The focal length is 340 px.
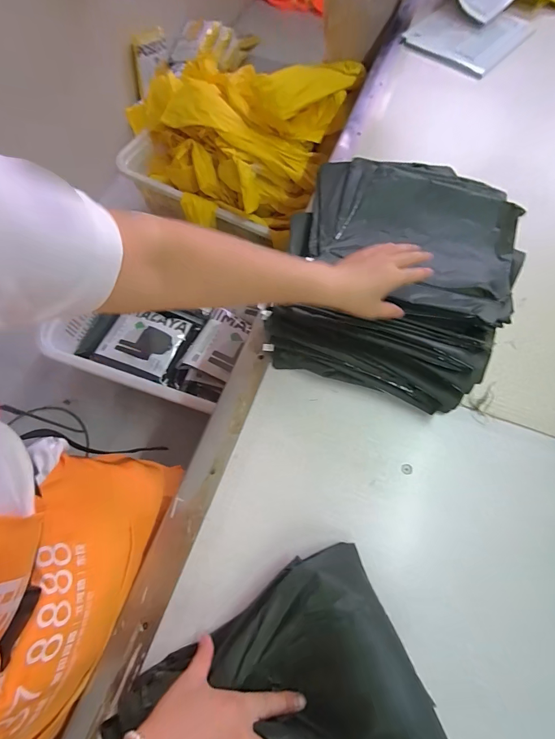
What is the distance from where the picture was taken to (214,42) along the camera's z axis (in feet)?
6.06

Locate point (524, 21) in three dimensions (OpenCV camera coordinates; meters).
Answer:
(0.653, -0.918, 0.876)

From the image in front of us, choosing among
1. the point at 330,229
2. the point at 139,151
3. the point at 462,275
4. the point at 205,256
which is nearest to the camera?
the point at 205,256

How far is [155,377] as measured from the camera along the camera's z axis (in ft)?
3.37

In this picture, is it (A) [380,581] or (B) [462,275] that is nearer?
(A) [380,581]

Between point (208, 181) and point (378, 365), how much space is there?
0.95 metres

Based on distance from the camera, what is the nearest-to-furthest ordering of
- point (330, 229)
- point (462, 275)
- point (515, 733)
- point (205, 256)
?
point (205, 256), point (515, 733), point (462, 275), point (330, 229)

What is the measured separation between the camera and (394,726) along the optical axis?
27.4cm

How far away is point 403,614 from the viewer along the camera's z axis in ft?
1.32

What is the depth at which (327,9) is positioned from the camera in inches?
39.50

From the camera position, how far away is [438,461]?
1.541ft

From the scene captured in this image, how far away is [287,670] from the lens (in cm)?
34.3

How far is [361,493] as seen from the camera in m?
0.45

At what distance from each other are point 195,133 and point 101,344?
2.488 ft

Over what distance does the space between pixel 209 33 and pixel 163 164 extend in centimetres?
103.7

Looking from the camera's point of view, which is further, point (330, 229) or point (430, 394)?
point (330, 229)

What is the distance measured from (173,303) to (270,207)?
0.96 metres

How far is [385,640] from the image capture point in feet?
1.05

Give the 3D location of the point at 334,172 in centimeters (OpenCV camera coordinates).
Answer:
(11.0, -37.8, 64.2)

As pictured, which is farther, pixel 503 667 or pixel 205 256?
pixel 503 667

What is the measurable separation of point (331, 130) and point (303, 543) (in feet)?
3.90

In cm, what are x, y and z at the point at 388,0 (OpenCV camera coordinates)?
(32.6, -108.1, 97.7)

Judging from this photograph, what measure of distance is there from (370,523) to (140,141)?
1498 millimetres
